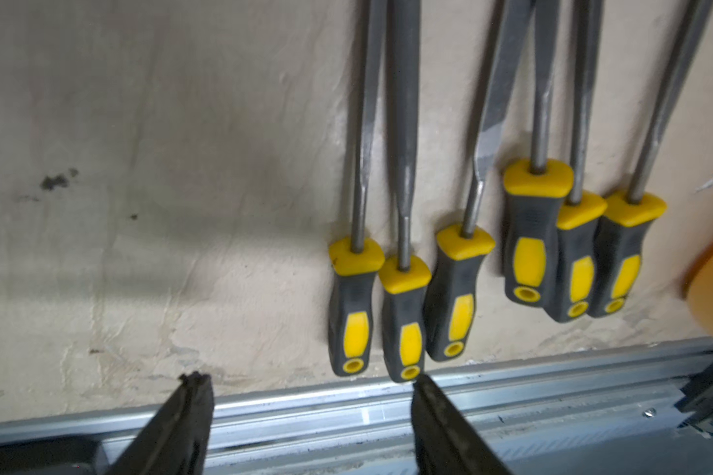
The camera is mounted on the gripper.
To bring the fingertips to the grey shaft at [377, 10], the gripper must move 14 mm right, 91 mm up and 19 mm forward.
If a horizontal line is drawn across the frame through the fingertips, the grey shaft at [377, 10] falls above it.
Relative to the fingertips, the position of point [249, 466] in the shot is lower.
